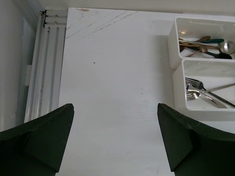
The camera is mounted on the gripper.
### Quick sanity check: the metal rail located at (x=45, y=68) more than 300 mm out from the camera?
yes

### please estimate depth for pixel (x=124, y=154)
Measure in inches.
Somewhere near 16.5 in.

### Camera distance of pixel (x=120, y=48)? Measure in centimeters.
Its depth is about 51.5 cm.

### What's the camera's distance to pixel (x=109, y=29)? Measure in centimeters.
That's 53.3 cm.

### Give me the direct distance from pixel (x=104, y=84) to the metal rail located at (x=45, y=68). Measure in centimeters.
Around 20.3 cm.

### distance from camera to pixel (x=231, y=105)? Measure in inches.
Maybe 18.6 in.

